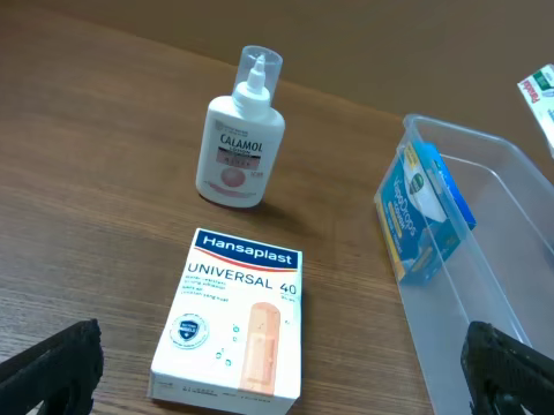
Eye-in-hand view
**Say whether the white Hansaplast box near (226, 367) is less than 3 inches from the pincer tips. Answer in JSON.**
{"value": false}

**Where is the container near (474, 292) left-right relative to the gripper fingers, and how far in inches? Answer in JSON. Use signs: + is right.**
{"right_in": 4.8}

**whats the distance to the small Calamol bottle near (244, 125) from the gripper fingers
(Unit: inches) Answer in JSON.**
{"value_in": 8.5}

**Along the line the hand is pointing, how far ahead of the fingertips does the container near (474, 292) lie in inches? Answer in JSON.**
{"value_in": 4.8}

